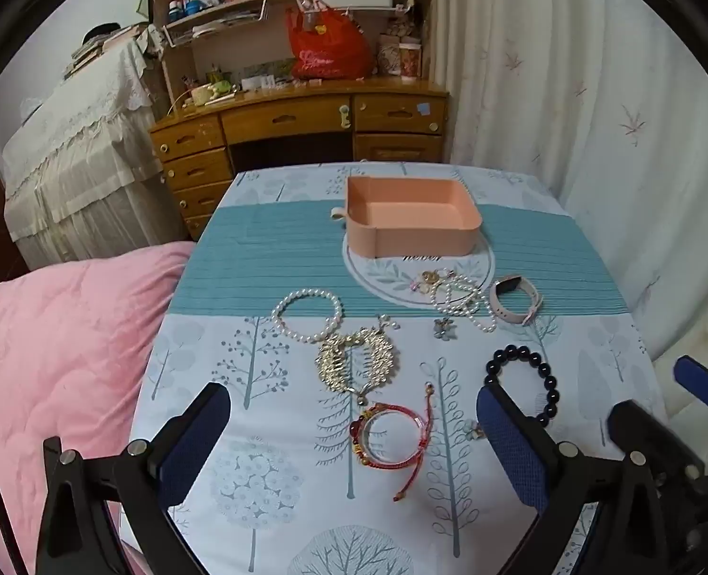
Q: Between the spot at (x=558, y=242) and the spot at (x=432, y=227), which is at greater depth?
A: spot at (x=558, y=242)
Q: Please estimate how far the spot at (x=415, y=144) lies from the spot at (x=176, y=354). Answer in cm. Roughly is fine. Digits only.
A: 105
Q: Which is the far one, the spot at (x=546, y=301) or the spot at (x=558, y=348)?
A: spot at (x=546, y=301)
Q: How far from the camera would you say the spot at (x=176, y=354) is? Answer in cm. Roughly is fine. Digits only.
A: 28
